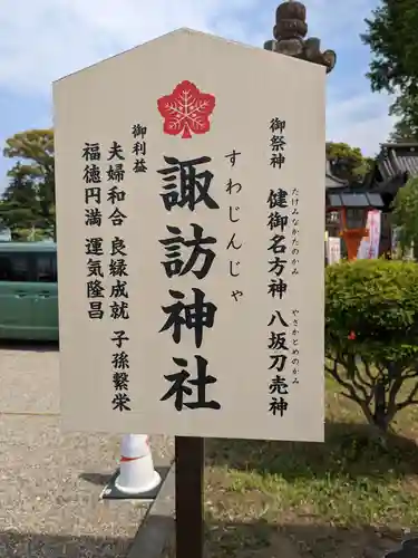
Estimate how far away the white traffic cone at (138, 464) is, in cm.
339.8
